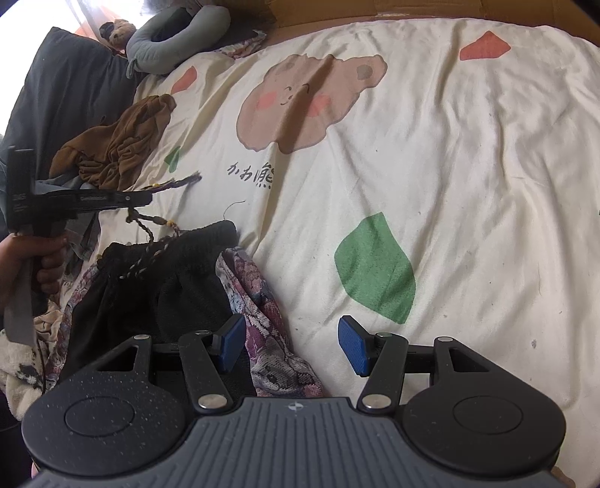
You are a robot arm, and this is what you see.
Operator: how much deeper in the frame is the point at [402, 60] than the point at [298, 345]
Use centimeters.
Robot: Roughly 6.0 centimeters
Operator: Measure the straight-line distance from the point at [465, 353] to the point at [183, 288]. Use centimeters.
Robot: Roughly 22.9 centimeters
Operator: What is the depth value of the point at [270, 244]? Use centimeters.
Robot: Roughly 23.9 centimeters
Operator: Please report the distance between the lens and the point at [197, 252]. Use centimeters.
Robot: Roughly 24.8 centimeters
